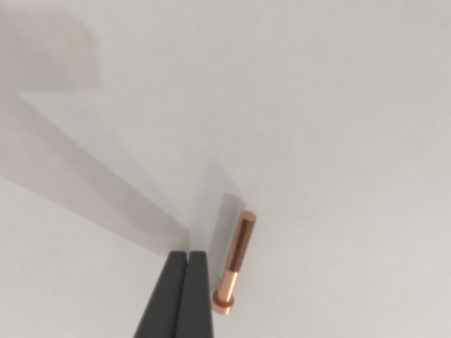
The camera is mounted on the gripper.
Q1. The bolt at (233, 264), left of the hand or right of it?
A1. right

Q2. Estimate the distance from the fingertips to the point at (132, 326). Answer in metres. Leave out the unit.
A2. 0.041

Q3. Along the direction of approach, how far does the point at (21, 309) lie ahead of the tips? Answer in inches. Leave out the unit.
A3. 0.2

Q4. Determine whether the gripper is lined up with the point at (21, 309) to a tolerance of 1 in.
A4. No.

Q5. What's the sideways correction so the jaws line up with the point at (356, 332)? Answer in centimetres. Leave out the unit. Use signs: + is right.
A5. 6.2

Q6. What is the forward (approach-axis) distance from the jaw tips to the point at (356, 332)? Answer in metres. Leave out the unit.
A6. 0.006

